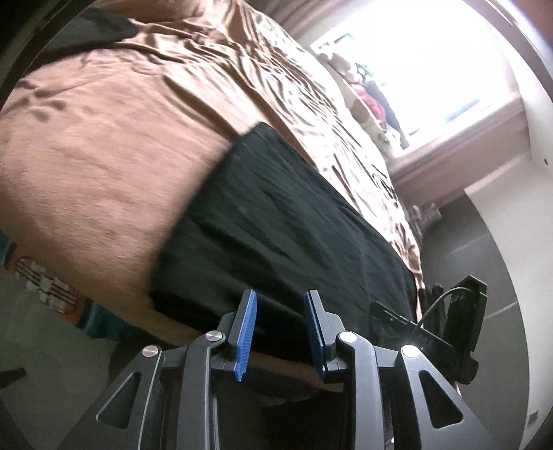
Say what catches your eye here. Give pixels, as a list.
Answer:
- bright window (414, 69)
- patterned rug (45, 280)

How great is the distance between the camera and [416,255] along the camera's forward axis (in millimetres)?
765

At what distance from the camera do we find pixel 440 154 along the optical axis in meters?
1.31

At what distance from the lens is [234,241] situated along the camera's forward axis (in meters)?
0.15

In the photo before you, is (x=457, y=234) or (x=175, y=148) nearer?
(x=175, y=148)

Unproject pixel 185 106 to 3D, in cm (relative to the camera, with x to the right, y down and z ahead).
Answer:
(-12.2, -17.4, 21.8)

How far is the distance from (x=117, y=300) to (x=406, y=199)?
2.13m

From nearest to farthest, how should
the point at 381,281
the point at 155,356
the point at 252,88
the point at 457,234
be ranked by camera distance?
1. the point at 155,356
2. the point at 381,281
3. the point at 252,88
4. the point at 457,234

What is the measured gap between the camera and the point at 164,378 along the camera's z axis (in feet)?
0.19

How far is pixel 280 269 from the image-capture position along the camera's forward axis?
16.4cm

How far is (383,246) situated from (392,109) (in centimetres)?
177.5

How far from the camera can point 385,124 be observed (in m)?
1.49

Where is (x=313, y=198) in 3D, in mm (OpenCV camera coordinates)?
(47, -53, 277)

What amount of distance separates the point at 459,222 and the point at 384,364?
2.19 m

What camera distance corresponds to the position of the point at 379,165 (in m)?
1.08

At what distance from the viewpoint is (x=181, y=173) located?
17.4 cm

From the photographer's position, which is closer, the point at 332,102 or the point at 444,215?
the point at 332,102

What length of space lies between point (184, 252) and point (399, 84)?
9.011ft
